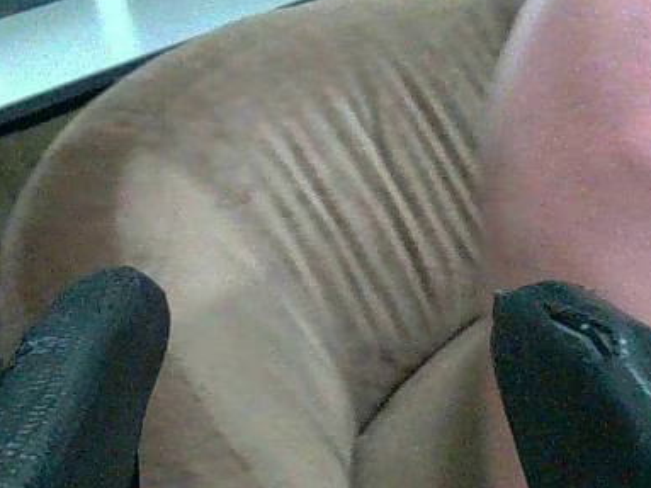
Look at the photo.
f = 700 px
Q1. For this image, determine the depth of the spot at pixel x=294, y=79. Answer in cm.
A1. 63.4 cm

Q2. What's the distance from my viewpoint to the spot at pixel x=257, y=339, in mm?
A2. 456 mm

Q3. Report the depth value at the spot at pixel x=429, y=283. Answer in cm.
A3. 69.1 cm

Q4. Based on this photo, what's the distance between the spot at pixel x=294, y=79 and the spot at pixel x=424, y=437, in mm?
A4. 345 mm

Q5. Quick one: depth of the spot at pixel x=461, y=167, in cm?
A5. 71.9 cm

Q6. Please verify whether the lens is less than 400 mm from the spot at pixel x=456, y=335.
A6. no

